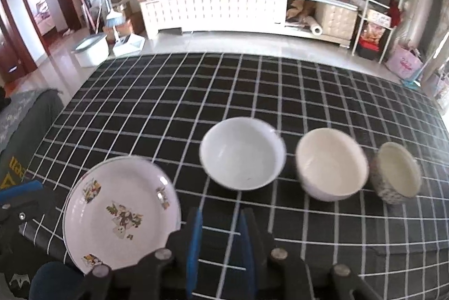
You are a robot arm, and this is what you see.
In photo terms, if a rope tied to the cream bowl seen at column 330, row 163 is pulled rightwards, does the cream bowl seen at column 330, row 163 move toward the centre or away from the centre? Answer: Away from the centre.
To spot the small patterned bowl seen at column 397, row 172 near the end of an edge-to-edge sweep of the photo, should the sweep begin at the left or right edge? Answer: Left.
Which side should I shove the small patterned bowl seen at column 397, row 172 from, left or right, so it slides out of the frame across the closer side edge? Answer: Left.
